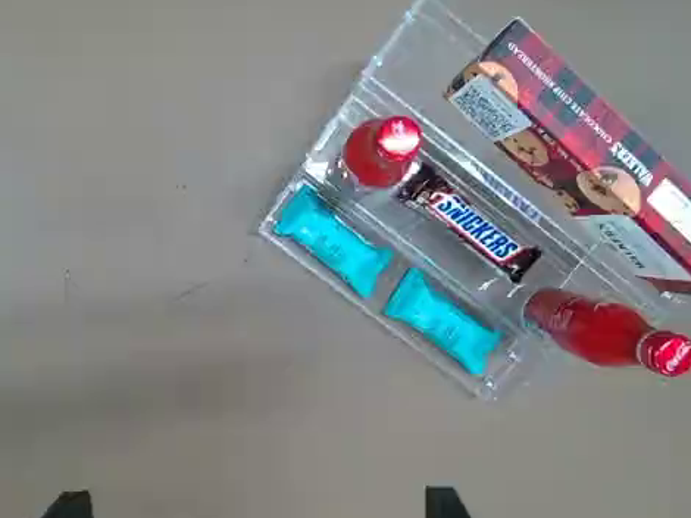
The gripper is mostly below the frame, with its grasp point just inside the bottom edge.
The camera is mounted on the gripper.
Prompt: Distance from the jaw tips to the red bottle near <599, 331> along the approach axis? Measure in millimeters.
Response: Approx. 276 mm

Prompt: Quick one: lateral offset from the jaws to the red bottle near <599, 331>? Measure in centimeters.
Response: Right by 23.7 cm

